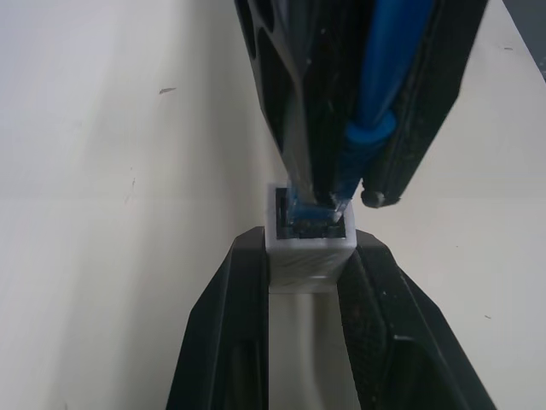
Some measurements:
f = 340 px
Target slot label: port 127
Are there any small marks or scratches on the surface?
Yes, a few small marks.
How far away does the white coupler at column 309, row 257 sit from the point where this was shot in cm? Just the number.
7.8
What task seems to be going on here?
A blue cable end seems to be being put into or taken out of a small pale block held by the gripper.
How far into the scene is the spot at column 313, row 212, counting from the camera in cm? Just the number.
7.0
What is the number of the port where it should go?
Port 127
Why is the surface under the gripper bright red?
It isn't red; it's whitish.
